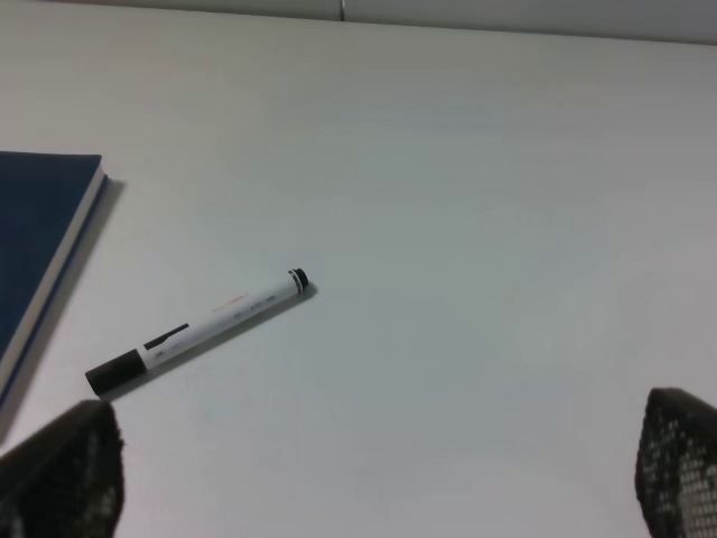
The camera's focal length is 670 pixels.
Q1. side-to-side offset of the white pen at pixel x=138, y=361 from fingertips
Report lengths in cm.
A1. 13.2 cm to the left.

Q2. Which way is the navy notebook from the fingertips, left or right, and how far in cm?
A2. Something like 21.8 cm to the left.

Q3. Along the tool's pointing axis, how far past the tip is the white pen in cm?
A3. 25.1 cm more.

